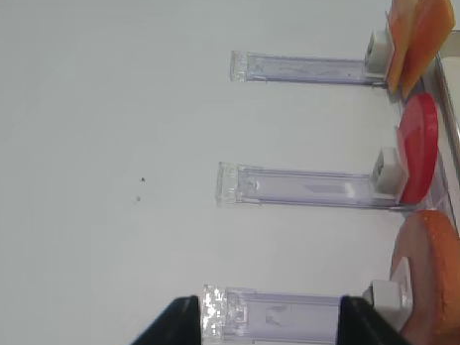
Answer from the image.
What's the remaining forward stroke to the orange cheese at column 434, row 22? Reply in plain English. For the fingertips to be even with the orange cheese at column 434, row 22, the arm must advance 0.316 metres.
Which way and how far, horizontally and vertically, to line the fingers up with the orange cheese at column 434, row 22? Reply in plain English. Centering the claw on the orange cheese at column 434, row 22 means moving it 0.137 metres right and 0.063 metres up.
